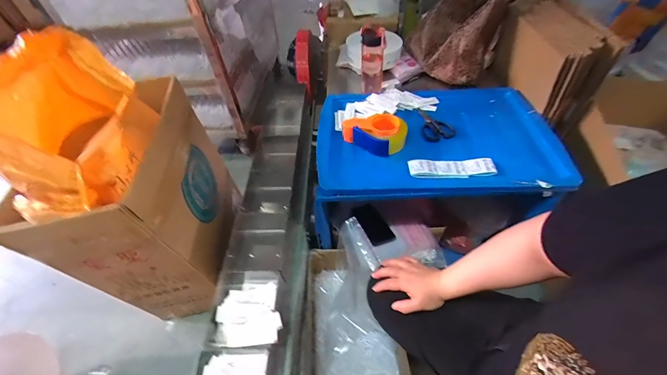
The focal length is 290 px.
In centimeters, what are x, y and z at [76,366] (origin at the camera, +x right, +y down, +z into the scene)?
(-77.7, 54.3, 87.3)

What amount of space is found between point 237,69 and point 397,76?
0.726 metres

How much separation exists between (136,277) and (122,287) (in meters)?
0.069

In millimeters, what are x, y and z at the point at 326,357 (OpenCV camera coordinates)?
(-18, 476, 806)

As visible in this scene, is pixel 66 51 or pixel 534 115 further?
pixel 534 115

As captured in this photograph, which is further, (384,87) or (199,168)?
(384,87)

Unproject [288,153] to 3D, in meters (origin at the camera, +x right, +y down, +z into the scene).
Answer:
(-0.159, -0.118, 1.007)

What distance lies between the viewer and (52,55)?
643 mm

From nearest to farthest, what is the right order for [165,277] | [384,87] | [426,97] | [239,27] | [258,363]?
1. [258,363]
2. [165,277]
3. [426,97]
4. [384,87]
5. [239,27]

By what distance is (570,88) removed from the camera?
73.7 cm

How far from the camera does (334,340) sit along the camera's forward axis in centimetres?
83.1

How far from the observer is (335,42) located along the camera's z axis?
1332mm

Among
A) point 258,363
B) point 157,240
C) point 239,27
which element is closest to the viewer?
point 258,363

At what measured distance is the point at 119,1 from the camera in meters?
1.021

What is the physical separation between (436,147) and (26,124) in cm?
97.0

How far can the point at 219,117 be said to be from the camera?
127.0 centimetres

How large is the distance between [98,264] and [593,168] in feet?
5.401

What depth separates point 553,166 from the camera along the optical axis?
0.866 metres

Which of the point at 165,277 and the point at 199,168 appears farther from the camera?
the point at 199,168

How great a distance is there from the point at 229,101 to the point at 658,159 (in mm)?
1676

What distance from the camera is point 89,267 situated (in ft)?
2.117

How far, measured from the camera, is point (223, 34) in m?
1.154

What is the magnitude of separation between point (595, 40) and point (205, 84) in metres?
1.786
